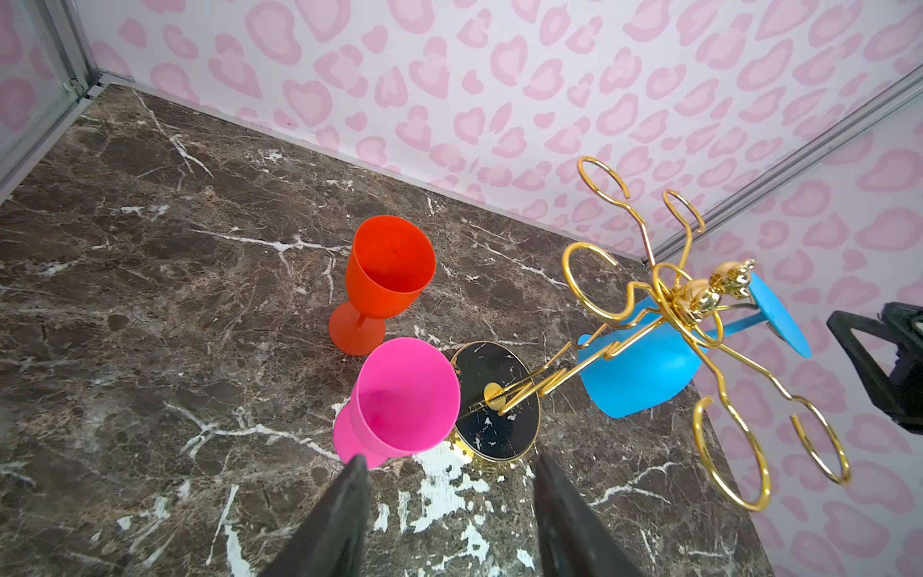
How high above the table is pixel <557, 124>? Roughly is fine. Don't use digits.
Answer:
one hundred eighty-five millimetres
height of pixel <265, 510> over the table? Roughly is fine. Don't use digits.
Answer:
zero millimetres
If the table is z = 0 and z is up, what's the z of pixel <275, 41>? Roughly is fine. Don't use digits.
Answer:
one hundred nineteen millimetres
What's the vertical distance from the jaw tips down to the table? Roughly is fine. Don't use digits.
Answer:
three hundred nine millimetres
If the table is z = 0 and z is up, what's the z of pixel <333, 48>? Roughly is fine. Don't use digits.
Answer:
one hundred forty-two millimetres
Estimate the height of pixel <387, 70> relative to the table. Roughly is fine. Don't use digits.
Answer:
one hundred forty-six millimetres
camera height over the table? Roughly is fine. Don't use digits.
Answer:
four hundred six millimetres
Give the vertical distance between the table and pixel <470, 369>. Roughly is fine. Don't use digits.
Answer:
twenty millimetres
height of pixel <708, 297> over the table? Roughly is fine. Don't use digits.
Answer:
three hundred ten millimetres
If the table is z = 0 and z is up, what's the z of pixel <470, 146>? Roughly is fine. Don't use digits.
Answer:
eighty-seven millimetres
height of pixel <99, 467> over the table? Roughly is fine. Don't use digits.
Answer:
zero millimetres
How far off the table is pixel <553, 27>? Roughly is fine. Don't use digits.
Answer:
two hundred ninety-three millimetres
